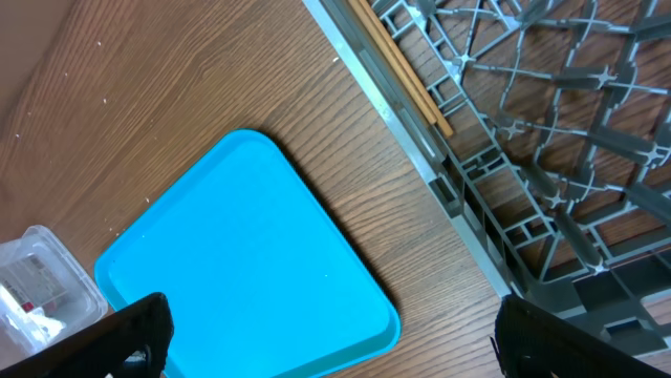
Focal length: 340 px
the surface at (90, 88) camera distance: 44 cm
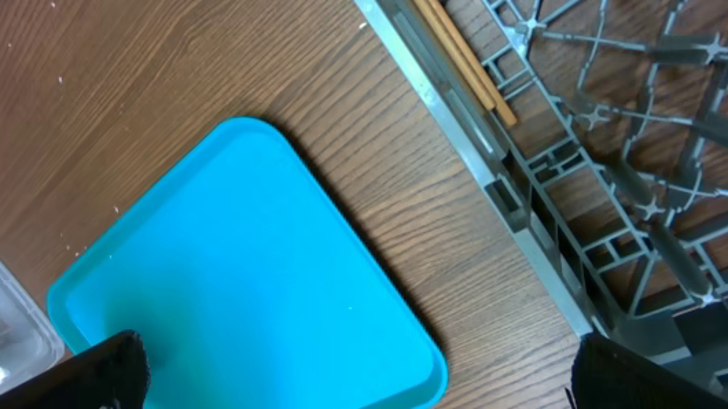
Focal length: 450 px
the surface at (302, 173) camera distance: 37 cm
